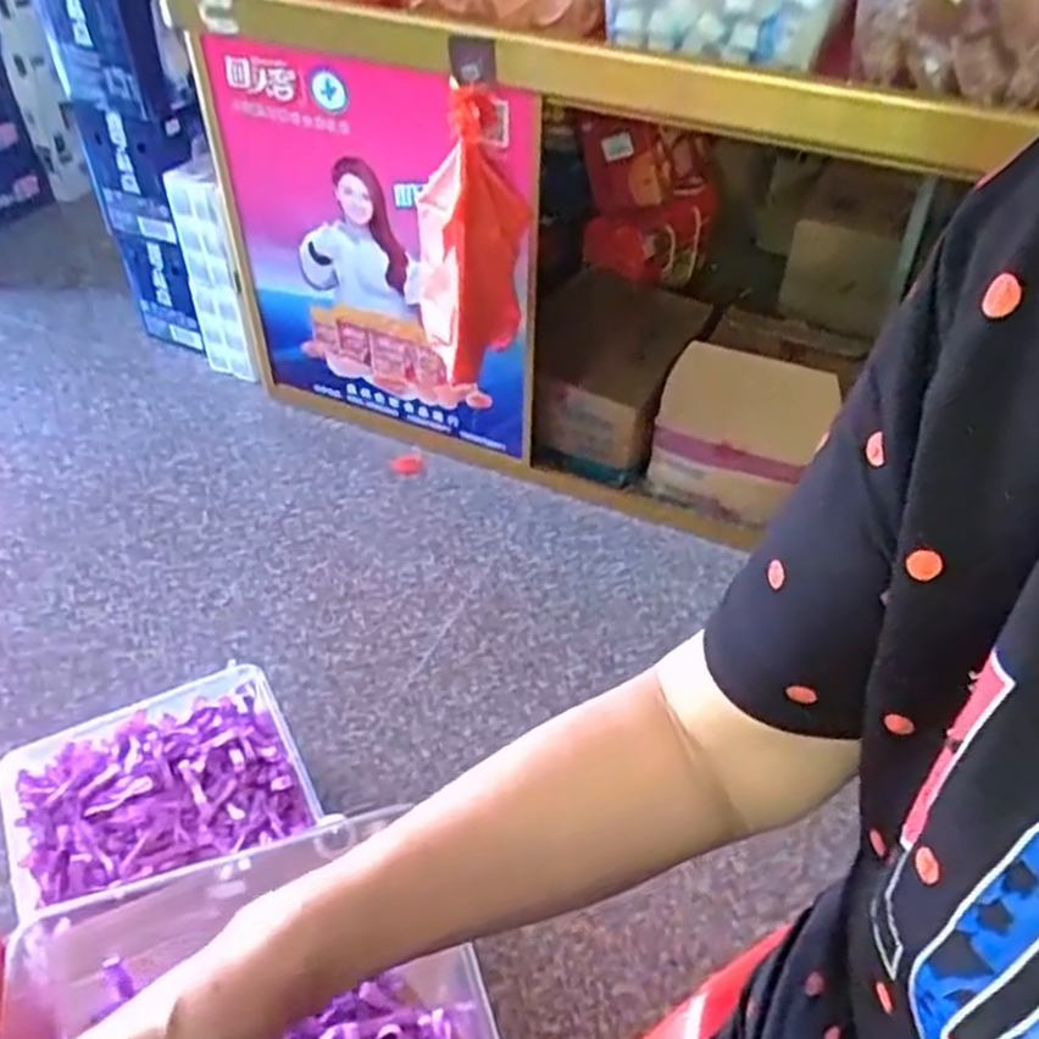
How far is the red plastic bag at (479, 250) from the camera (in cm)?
127.9
